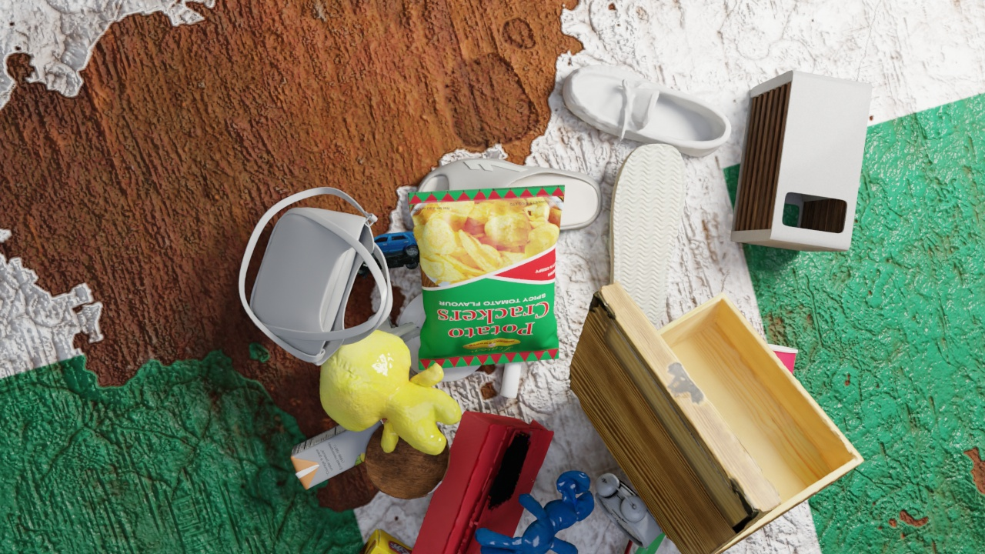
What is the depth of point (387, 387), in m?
0.849
